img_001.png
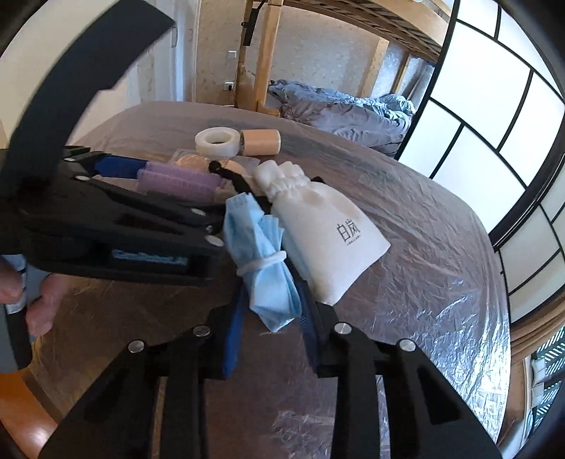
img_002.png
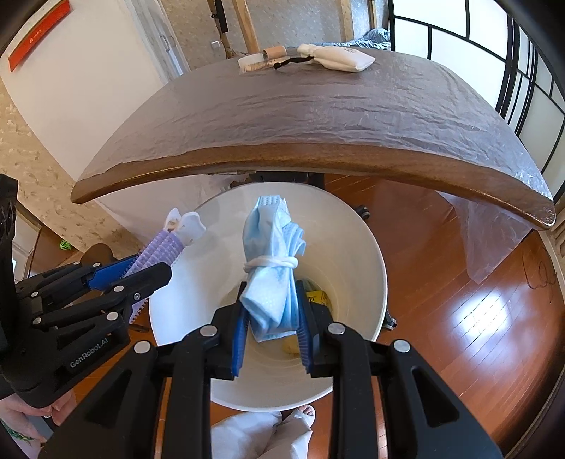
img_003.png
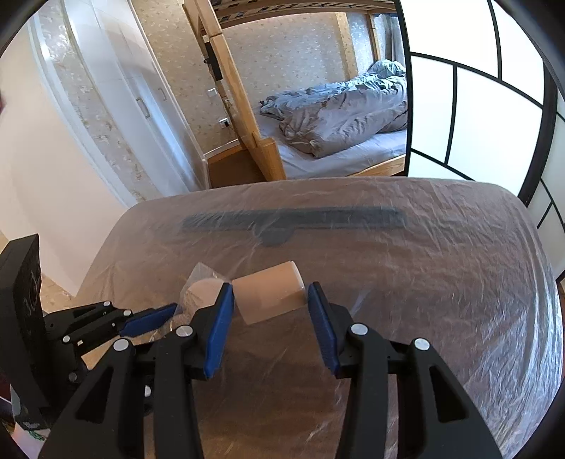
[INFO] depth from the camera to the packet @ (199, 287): 16.5 cm.
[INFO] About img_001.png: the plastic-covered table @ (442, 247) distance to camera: 18.9 cm.
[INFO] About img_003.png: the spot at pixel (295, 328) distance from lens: 15.5 cm.
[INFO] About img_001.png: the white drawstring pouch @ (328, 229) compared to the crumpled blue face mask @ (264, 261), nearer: The crumpled blue face mask.
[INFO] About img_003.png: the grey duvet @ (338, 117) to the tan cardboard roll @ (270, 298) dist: 130.2 cm.
